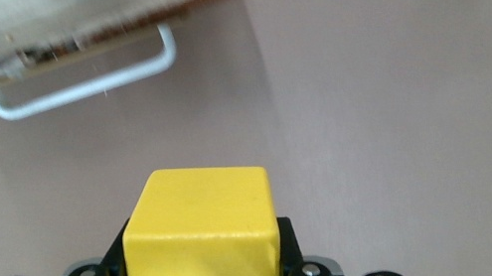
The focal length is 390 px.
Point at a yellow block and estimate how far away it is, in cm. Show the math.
Position in the image: (202, 238)
Endpoints: (124, 250), (278, 250)
Apparent span = 278 − 124 = 154 px
Actual span ≈ 4.8 cm
Distance = focal length × actual span ÷ apparent span = 390 × 4.8 ÷ 154 = 12.2 cm
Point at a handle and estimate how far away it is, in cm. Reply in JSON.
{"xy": [155, 65], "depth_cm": 31.6}
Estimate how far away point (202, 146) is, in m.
0.46
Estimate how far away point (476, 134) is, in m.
0.45
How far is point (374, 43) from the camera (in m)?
0.44
